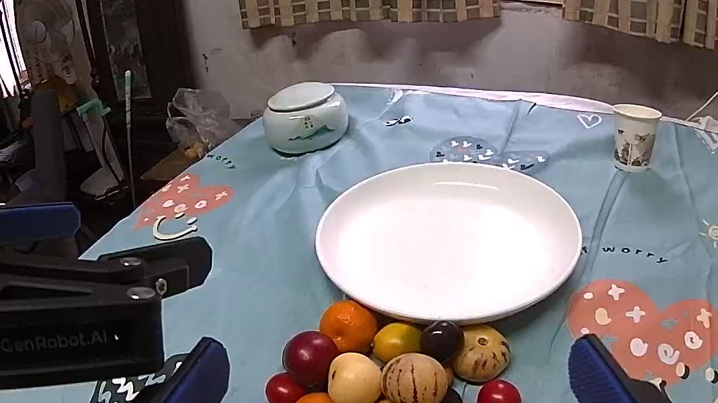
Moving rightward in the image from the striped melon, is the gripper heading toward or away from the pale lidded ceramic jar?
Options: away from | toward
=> away from
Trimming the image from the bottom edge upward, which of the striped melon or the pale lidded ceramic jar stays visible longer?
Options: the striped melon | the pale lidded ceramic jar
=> the pale lidded ceramic jar
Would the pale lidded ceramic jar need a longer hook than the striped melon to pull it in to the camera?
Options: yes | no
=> yes
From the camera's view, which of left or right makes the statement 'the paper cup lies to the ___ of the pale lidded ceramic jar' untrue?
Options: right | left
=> left
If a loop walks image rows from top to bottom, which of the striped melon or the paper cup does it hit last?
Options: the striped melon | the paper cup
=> the striped melon
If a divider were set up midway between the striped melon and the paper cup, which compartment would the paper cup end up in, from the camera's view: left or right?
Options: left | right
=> right
